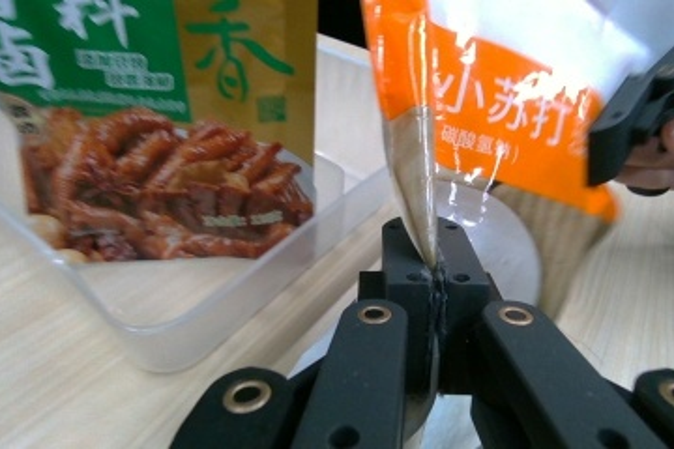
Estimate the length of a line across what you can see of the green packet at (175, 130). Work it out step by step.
Physical span ≈ 14.0 cm
Endpoints: (19, 130), (313, 130)
Apparent span = 313 - 19 = 294 px
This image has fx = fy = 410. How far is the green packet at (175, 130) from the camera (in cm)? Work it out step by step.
Distance = focal length * physical span / apparent span = 410 * 14.0 / 294 = 19.5 cm
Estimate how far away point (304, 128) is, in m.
0.21
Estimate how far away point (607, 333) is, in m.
0.26
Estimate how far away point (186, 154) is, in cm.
20.9
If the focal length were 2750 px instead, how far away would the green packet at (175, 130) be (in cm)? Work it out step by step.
Distance = focal length * physical span / apparent span = 2750 * 14.0 / 294 = 131.0 cm
